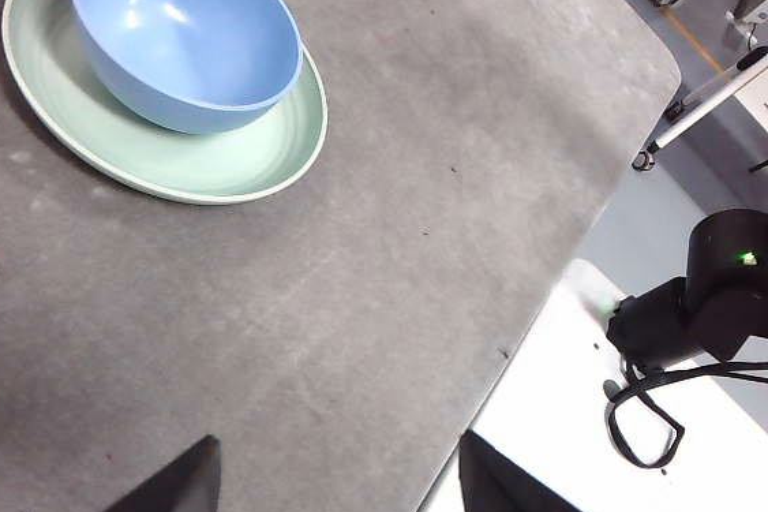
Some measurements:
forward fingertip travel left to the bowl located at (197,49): 13.7 in.
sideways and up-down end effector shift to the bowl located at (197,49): Left by 3.9 in and up by 3.3 in.
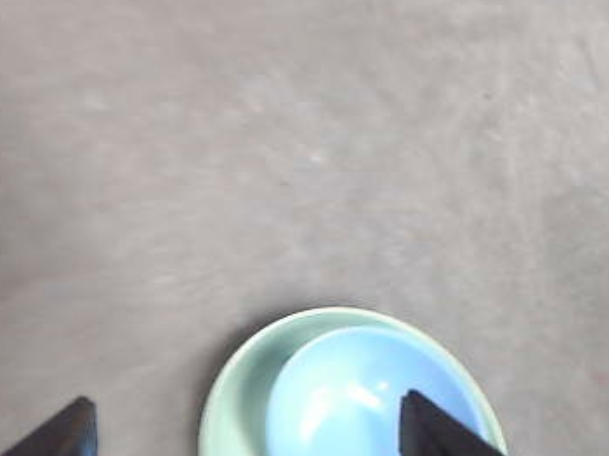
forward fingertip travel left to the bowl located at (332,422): 13.2 in.
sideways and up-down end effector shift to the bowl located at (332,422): Right by 2.1 in and down by 9.1 in.
